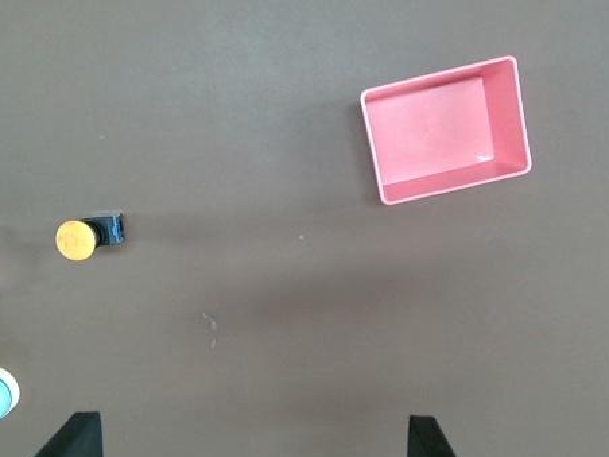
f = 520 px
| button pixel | x=81, y=237 |
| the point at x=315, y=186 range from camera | 564 mm |
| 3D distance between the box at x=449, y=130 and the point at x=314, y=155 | 144 mm |
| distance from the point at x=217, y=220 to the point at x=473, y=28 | 332 mm |
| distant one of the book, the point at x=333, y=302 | Can't see any book |
